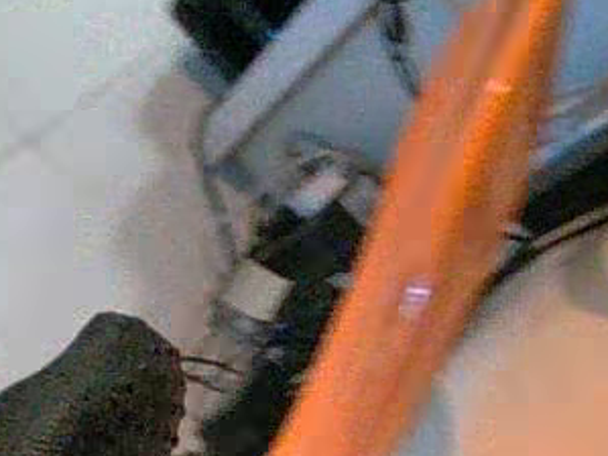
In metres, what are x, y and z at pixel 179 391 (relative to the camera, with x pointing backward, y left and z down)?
(-0.100, 0.015, 0.020)

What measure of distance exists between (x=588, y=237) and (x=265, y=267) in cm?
31.9

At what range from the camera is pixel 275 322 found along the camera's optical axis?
73.3cm

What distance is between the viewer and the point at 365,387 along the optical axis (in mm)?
176

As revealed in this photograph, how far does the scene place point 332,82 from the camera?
74.0 cm

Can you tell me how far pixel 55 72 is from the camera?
87.9 centimetres

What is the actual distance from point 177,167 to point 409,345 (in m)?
0.754

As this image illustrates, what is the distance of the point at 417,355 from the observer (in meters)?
0.172

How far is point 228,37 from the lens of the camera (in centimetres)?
86.5

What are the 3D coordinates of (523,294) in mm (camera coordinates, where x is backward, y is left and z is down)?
(-513, -142, 43)

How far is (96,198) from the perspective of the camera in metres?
0.850

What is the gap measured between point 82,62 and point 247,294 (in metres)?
0.335

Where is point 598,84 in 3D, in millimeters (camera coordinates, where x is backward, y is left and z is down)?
(-545, -202, -98)

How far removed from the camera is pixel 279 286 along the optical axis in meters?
0.731

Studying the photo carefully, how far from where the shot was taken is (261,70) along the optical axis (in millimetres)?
767
